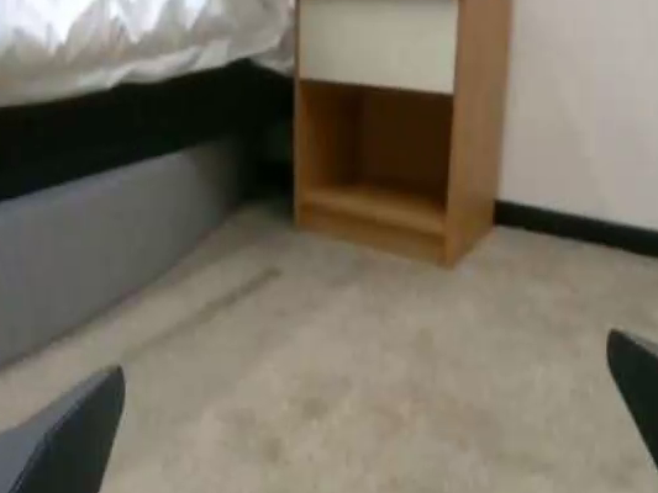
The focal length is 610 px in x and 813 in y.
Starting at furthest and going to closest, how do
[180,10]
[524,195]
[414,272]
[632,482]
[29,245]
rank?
[524,195] → [414,272] → [180,10] → [29,245] → [632,482]

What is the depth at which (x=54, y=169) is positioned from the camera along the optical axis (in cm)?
98.5

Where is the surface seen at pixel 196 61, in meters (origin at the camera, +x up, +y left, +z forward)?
(0.260, 0.249, 1.153)

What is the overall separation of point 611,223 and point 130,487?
1168 millimetres

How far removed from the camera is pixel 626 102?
1360 millimetres

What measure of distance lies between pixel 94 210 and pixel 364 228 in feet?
1.97

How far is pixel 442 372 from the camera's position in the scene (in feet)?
3.08

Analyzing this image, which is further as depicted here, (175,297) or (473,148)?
(473,148)

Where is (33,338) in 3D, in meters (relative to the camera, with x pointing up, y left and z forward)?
(-0.111, 0.473, 0.955)

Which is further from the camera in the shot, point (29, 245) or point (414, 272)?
point (414, 272)

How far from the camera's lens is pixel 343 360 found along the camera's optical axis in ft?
3.16

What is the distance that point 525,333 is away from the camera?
105.9 cm

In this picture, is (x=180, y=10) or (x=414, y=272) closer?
(x=180, y=10)

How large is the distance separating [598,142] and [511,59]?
24.8cm

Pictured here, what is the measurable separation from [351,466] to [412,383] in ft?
0.66

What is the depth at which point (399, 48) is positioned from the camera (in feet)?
4.11

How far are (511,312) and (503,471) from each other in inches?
16.48

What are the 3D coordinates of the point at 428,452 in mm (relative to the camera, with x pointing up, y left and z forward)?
(-199, -127, 767)

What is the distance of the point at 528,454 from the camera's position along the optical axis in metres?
0.77

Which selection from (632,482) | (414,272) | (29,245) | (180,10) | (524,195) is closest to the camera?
(632,482)

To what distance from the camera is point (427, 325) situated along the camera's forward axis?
1.07 meters

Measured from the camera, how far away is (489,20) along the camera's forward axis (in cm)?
131.2

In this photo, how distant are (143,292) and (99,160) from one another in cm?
20.8
